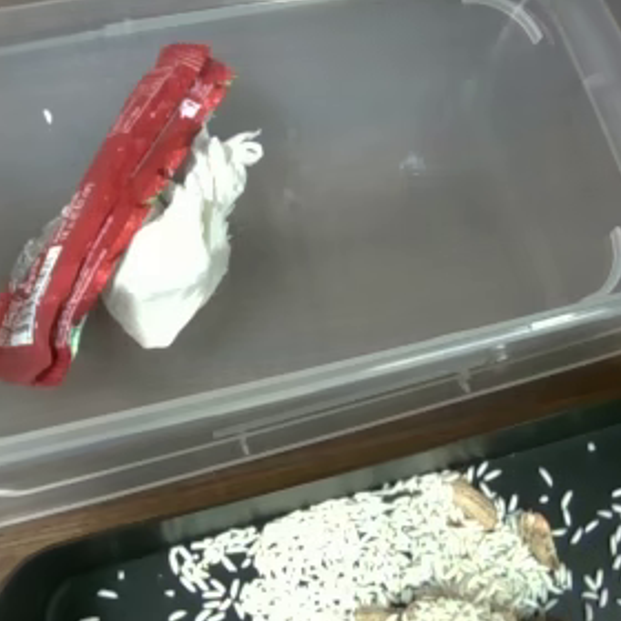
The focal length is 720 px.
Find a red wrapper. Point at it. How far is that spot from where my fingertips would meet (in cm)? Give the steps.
Where the fingertips would meet: pixel (276, 598), depth ≈ 9.5 cm
Red wrapper: pixel (25, 349), depth ≈ 21.0 cm
Ahead = object depth − fingertip depth = 21.0 − 9.5 = 11.5 cm
Right of the fingertips ≈ -7.3 cm
Down from the fingertips ≈ -3.0 cm
Total distance = √(ahead² + right² + down²) = √(11.5² + (-7.3)² + (-3.0)²) = 13.9 cm
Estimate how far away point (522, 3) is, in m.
0.31
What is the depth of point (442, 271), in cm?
27.5
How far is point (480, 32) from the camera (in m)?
0.30
